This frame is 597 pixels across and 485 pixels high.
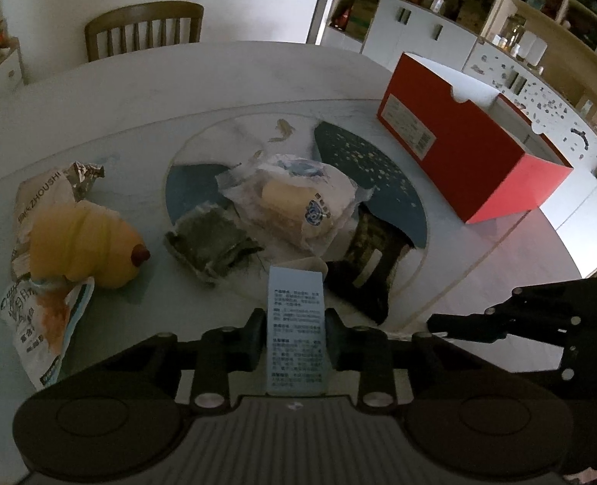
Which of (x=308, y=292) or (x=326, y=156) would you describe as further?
(x=326, y=156)

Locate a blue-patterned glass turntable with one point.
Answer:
(373, 171)

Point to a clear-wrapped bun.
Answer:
(297, 205)

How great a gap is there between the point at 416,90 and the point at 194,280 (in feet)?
1.075

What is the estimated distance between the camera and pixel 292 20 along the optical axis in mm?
1052

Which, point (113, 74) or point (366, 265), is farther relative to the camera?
point (113, 74)

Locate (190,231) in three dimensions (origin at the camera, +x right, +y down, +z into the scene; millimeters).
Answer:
(-68, -7, 171)

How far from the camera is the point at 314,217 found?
0.185 metres

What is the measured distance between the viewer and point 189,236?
16.9cm

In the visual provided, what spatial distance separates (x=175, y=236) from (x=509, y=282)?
0.323 meters

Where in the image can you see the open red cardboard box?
[469, 152]

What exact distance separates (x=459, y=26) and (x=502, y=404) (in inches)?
94.21

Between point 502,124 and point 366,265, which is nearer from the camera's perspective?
point 366,265

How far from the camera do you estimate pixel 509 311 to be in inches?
5.51

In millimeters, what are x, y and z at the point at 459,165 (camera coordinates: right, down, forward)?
(178, -85, 274)

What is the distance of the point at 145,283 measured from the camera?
169mm

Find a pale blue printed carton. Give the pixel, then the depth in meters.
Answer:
(296, 329), 0.136 meters

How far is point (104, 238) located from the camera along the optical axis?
0.133 m

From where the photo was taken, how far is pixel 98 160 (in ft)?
0.726

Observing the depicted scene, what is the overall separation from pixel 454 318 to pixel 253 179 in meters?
0.171

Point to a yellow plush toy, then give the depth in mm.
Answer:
(84, 244), 124 mm

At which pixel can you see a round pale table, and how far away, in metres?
(220, 80), 0.358 metres

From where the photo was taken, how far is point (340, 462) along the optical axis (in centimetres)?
4.1
